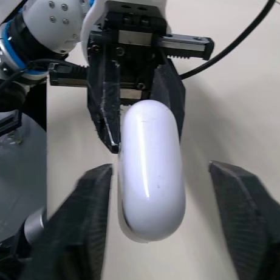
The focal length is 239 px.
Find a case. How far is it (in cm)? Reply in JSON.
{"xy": [152, 170], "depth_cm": 7.7}
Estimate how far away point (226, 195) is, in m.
0.082
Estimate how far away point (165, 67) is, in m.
0.134
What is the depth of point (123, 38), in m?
0.142
